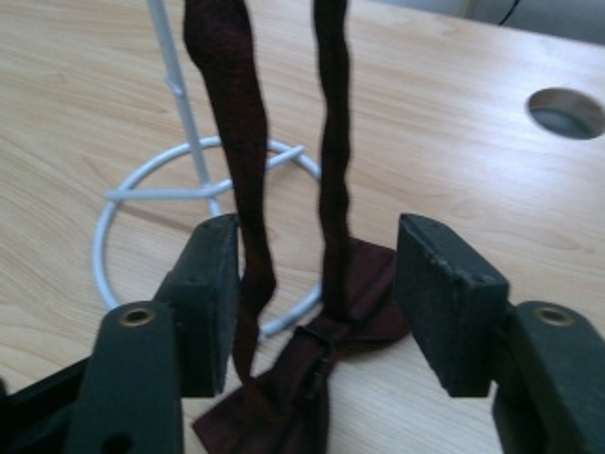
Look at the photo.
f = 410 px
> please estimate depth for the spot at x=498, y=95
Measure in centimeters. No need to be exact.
Roughly 28 cm.
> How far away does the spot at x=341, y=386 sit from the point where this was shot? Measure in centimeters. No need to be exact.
Roughly 18 cm.
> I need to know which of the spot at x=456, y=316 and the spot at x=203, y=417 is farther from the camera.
The spot at x=203, y=417.
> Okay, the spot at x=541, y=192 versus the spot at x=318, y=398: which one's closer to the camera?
The spot at x=318, y=398.
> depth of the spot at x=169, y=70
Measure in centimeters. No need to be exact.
Roughly 15 cm.
